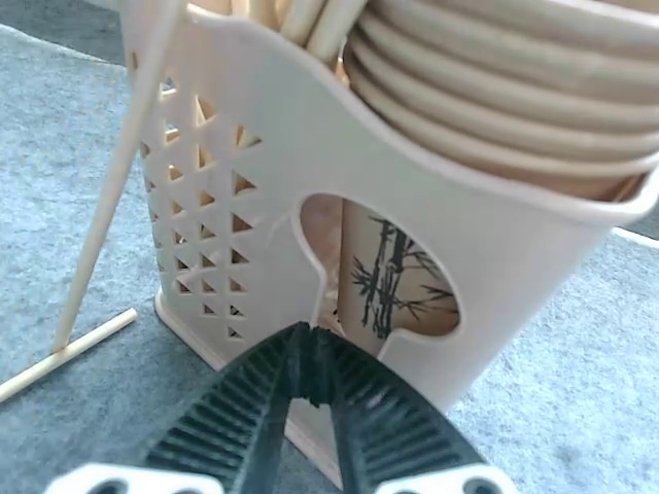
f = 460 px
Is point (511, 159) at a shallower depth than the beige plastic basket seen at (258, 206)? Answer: yes
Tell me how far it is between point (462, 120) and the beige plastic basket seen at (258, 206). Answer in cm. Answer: Somewhere around 6.8 cm.
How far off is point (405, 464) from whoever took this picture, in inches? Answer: 2.9 in or so.
